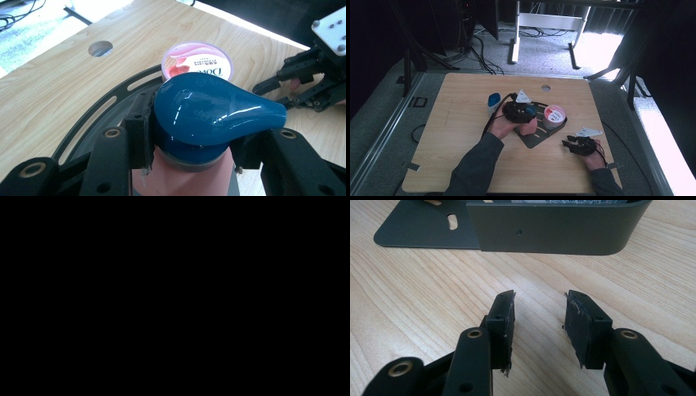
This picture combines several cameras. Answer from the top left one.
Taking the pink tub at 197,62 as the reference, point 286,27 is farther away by 81.9 cm.
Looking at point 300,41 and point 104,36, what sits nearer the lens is point 104,36.
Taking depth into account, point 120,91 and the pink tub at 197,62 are 12.3 cm apart.
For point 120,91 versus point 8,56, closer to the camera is point 120,91.
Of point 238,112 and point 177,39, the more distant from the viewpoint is point 177,39.
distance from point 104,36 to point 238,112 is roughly 38.6 cm
